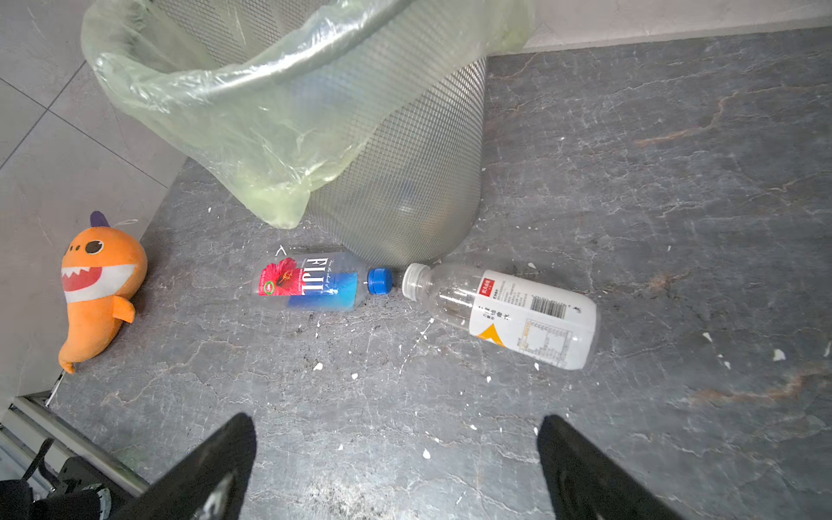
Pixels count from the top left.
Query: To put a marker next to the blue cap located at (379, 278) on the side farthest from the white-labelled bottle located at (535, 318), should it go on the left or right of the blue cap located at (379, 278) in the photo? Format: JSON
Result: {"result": "left"}
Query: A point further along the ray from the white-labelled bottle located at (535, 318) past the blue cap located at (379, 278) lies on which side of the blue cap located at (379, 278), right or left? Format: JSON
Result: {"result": "left"}
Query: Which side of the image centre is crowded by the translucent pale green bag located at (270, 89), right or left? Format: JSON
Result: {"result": "left"}
